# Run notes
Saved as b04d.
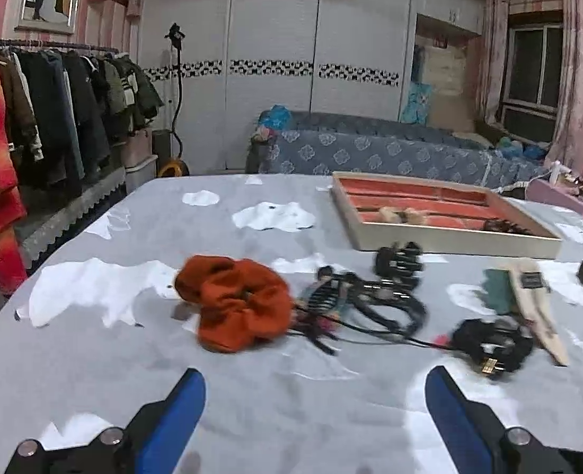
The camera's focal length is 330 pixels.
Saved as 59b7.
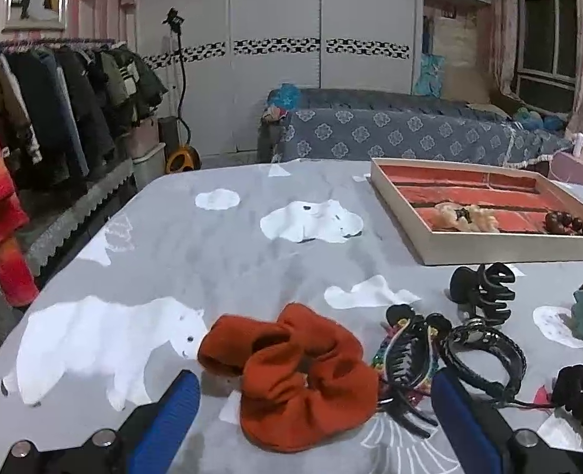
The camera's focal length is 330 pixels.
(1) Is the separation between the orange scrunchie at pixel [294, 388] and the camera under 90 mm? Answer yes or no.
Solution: No.
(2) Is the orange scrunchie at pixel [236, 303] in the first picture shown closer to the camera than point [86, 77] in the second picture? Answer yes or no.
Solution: Yes.
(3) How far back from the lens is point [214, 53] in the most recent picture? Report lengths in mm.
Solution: 2957
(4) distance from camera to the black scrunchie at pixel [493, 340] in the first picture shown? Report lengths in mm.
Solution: 213
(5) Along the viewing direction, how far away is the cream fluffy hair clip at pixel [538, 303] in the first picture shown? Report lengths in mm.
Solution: 245
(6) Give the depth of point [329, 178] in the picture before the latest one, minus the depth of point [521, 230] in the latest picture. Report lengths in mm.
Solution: 301
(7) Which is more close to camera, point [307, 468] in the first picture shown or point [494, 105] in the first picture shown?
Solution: point [307, 468] in the first picture shown
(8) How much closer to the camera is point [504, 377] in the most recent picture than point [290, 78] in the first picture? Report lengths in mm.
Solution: 3079
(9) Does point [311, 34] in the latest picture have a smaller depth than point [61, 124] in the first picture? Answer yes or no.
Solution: No.
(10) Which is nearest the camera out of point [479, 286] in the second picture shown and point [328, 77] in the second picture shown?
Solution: point [479, 286] in the second picture shown
